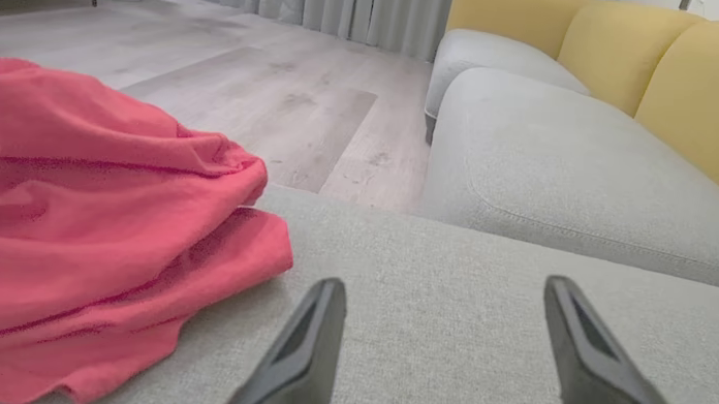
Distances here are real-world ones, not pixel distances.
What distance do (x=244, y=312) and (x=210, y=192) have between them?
0.066m

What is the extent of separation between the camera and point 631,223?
2.035ft

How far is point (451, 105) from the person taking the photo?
1240 millimetres

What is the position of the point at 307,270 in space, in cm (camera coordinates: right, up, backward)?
(-3.2, -4.4, -33.0)

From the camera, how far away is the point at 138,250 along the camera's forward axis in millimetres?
241

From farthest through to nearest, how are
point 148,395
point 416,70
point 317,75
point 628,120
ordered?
point 416,70 → point 317,75 → point 628,120 → point 148,395

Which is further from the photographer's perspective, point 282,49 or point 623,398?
point 282,49

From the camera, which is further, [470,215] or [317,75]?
[317,75]

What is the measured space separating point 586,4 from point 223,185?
273.6cm

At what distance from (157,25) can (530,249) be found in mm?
2682

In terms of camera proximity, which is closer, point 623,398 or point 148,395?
point 623,398

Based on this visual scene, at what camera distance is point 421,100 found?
251.0 centimetres

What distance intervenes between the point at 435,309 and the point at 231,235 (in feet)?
0.417

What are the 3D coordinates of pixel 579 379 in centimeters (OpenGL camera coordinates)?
(3.7, -3.0, -7.9)

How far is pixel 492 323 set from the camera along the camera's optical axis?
304 mm

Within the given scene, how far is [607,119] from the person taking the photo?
3.809ft

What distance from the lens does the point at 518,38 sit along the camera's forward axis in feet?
8.773

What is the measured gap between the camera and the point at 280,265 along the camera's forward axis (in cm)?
28.8

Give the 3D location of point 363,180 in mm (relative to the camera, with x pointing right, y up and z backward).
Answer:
(15, 60, -1482)

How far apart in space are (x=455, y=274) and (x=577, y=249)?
0.324 m

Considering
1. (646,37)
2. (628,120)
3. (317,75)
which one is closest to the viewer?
(628,120)

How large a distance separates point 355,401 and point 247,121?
155.9 cm

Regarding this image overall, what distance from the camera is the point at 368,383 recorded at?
0.246m
